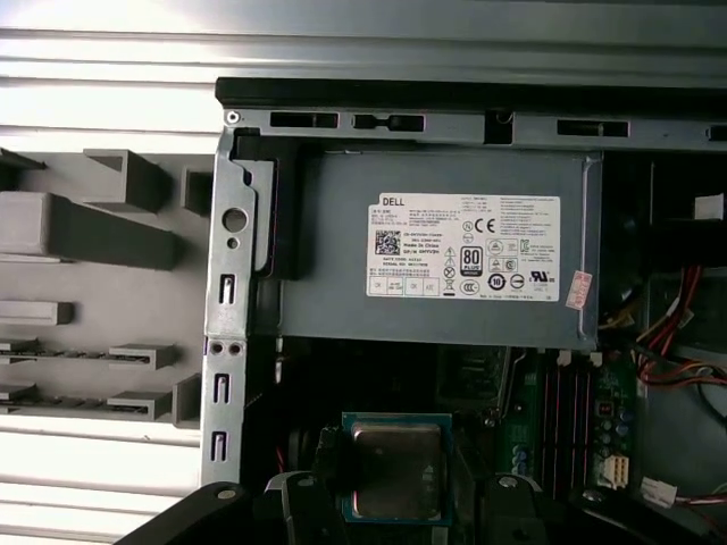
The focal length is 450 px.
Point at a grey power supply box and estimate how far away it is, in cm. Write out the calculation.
Pixel: (432, 260)
Edge pixels: (301, 241), (598, 251)
Size in the image = sqrt((598 - 301)^2 + (251 - 241)^2) = 297 px
True size: about 12.0 cm
Distance from the camera = focal length * true size / size in the image = 450 * 12.0 / 297 = 18.2 cm
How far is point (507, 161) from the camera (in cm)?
18.3
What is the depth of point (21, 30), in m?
0.367
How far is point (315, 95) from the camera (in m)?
0.175
